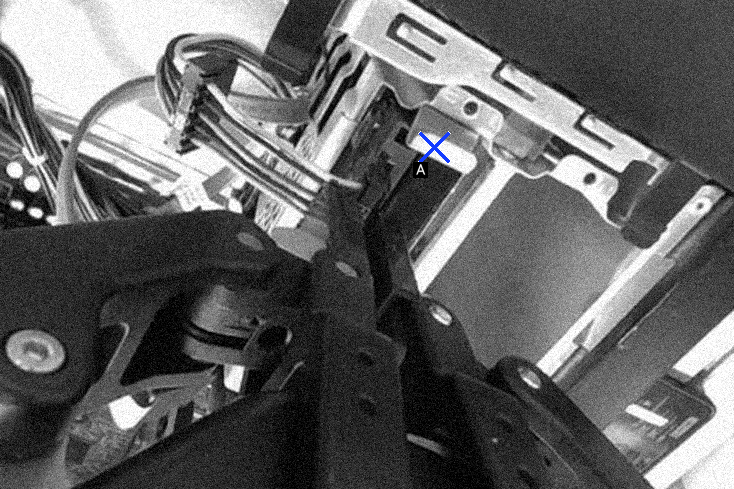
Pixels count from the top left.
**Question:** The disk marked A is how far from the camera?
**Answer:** about 14.6 cm

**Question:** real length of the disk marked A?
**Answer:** about 1.7 cm

